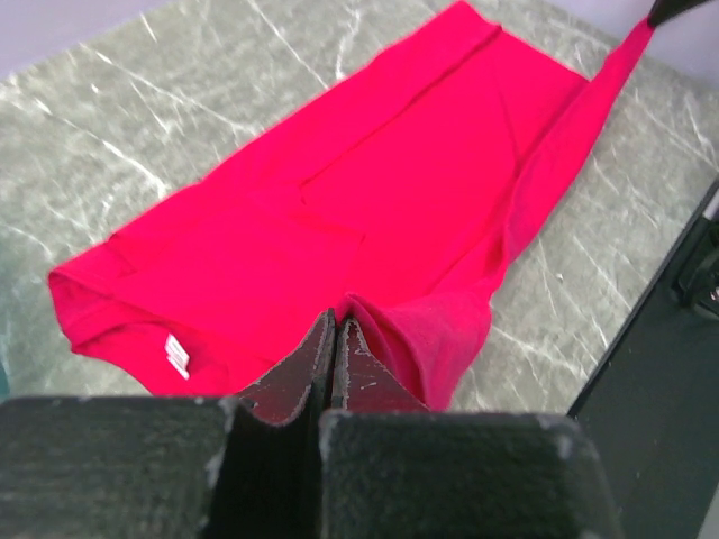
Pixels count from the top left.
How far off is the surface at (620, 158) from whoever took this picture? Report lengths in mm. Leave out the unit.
529
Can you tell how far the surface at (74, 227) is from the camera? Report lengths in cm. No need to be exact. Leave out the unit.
43
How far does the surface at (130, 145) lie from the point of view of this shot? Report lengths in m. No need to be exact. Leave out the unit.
0.48
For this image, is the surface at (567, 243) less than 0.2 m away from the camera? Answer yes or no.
No
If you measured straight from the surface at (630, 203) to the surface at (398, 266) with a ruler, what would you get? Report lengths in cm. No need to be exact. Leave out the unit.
29
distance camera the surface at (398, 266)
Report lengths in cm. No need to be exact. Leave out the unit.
43
